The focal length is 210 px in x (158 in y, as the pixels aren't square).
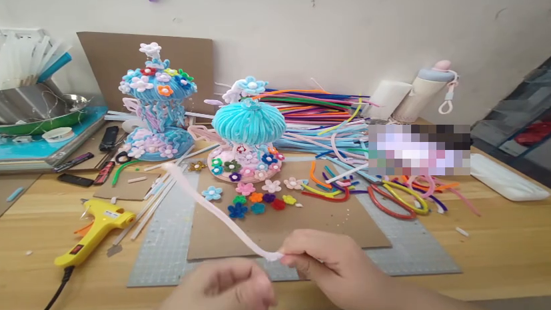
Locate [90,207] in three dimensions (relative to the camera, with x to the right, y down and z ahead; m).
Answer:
(-0.309, 0.117, 0.327)

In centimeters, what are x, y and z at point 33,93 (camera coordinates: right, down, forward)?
(-52.9, -17.6, 37.6)

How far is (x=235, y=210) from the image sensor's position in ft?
1.21

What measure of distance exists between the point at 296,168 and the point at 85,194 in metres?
0.42

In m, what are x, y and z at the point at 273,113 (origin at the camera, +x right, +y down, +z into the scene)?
(-0.004, -0.081, 0.305)

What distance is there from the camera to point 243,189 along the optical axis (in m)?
0.41

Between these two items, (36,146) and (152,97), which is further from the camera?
(36,146)

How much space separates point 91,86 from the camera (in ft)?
1.55

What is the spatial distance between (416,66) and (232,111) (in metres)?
0.63

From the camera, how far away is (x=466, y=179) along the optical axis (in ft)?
1.71

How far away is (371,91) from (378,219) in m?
0.50

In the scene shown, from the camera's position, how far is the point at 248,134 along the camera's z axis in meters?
0.28

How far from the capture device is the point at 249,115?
0.923 feet

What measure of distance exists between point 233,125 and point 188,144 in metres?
0.27

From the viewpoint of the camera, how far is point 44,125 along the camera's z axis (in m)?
0.37

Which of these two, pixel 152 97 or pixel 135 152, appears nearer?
pixel 152 97

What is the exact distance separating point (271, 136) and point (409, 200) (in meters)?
0.33

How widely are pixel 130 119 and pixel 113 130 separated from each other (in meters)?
0.06

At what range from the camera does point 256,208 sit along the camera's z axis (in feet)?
1.25

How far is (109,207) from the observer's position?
335mm
